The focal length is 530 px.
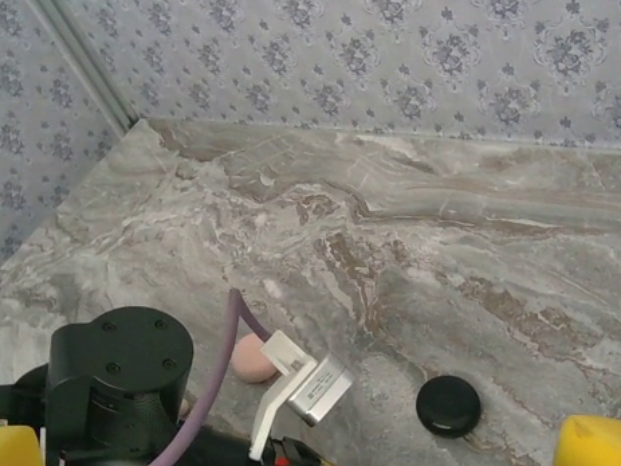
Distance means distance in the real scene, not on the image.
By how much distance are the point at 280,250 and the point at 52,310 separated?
302 mm

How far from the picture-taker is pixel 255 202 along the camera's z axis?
664mm

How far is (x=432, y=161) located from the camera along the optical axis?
619mm

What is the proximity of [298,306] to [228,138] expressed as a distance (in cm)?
34.7

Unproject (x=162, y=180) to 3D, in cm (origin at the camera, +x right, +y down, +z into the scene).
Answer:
(-21.6, -7.6, 76.1)

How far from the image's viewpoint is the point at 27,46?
0.79m

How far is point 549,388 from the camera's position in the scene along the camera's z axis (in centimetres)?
40.7

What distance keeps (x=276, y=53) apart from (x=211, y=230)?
24.7 cm

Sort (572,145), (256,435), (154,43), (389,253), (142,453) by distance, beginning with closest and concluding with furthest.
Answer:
1. (142,453)
2. (256,435)
3. (389,253)
4. (572,145)
5. (154,43)

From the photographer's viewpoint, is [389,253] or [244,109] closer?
[389,253]

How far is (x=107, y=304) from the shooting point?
2.027ft

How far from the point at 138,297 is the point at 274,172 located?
23.5 centimetres

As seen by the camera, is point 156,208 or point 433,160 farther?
point 156,208

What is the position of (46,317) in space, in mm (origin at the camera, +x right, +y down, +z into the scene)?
(-328, 105, 634)

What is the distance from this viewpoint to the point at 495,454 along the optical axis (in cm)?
38.6

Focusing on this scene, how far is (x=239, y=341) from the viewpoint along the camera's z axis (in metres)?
0.50

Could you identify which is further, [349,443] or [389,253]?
[389,253]

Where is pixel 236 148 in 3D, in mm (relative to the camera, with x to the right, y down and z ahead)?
(-107, -122, 759)

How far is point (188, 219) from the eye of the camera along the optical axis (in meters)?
0.68

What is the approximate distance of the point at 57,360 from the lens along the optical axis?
0.830 ft

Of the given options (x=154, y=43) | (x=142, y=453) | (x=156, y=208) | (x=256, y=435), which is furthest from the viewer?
(x=154, y=43)

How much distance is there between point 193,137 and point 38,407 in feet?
1.92

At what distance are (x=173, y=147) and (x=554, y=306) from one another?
590mm
